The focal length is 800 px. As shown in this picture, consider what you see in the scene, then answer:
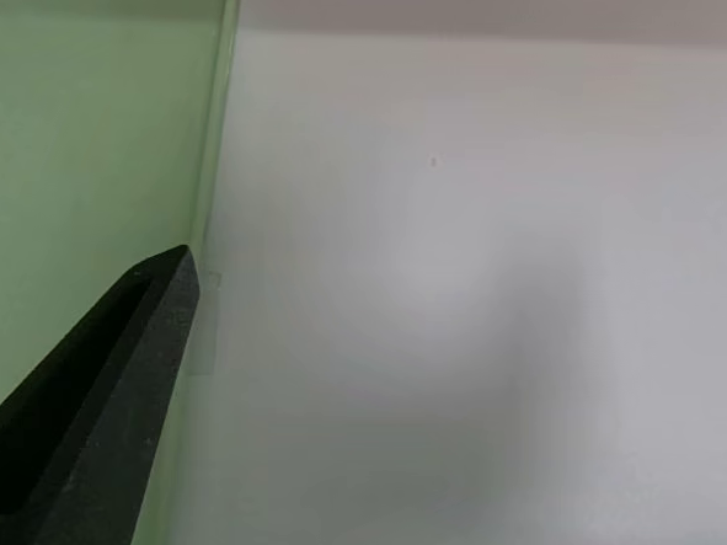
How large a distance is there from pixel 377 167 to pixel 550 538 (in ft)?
0.403

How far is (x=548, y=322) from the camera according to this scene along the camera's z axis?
0.234 meters

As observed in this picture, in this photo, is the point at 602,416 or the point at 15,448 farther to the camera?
the point at 602,416

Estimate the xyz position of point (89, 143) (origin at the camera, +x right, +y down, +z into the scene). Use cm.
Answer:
(-8.5, -4.0, 26.0)

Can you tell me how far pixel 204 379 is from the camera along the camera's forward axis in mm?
235

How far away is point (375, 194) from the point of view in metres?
0.251

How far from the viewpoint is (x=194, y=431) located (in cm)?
22.9

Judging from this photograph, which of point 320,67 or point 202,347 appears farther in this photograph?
point 320,67

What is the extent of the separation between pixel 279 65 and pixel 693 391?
16.6 cm

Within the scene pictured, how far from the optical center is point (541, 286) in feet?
0.780

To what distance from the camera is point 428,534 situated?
21.6 cm

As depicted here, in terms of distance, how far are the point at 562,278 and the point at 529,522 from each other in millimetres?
73

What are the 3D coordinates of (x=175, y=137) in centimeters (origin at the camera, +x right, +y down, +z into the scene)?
(-5.9, -4.2, 25.9)

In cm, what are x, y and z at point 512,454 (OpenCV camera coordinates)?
(4.2, 5.2, 22.2)

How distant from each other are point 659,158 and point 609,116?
2.1 centimetres

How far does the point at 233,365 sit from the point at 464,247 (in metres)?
0.077

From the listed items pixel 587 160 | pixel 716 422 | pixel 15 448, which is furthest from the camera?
pixel 587 160

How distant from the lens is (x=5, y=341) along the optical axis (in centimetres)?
24.0

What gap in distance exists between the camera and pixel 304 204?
25.1cm

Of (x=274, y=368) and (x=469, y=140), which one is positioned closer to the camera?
(x=274, y=368)

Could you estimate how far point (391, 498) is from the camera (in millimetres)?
220

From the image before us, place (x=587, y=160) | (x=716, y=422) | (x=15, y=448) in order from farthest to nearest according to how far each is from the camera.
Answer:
(x=587, y=160), (x=716, y=422), (x=15, y=448)
